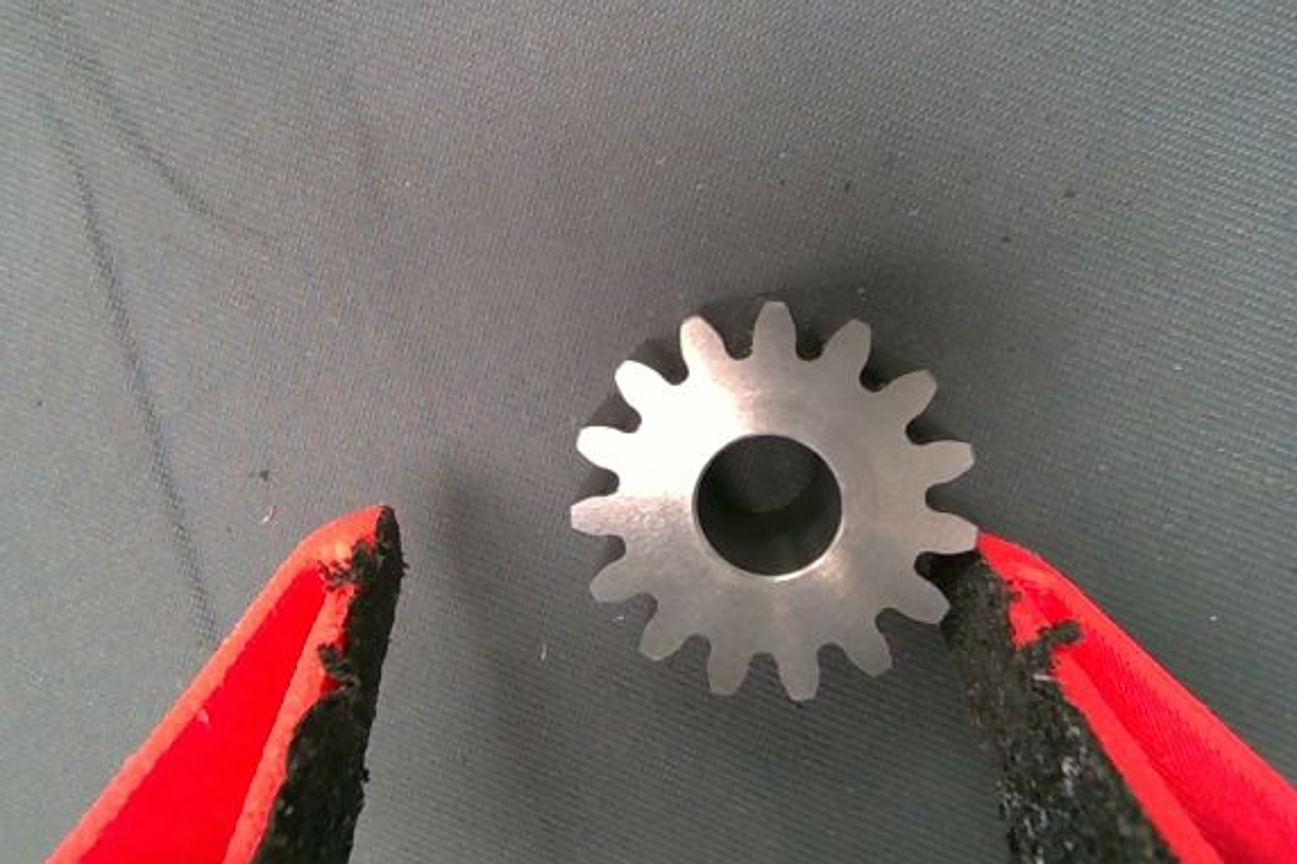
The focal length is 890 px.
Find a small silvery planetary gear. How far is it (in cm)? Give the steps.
Pixel: (785, 613)
Edges: (617, 486), (956, 515)
Apparent span = √((956 - 617)² + (515 - 486)²) = 340 px
Actual span ≈ 3.8 cm
Distance from the camera = focal length × actual span / apparent span = 890 × 3.8 / 340 = 9.9 cm
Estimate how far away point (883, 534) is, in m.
0.10
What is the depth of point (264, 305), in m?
0.12
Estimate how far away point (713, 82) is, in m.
0.11
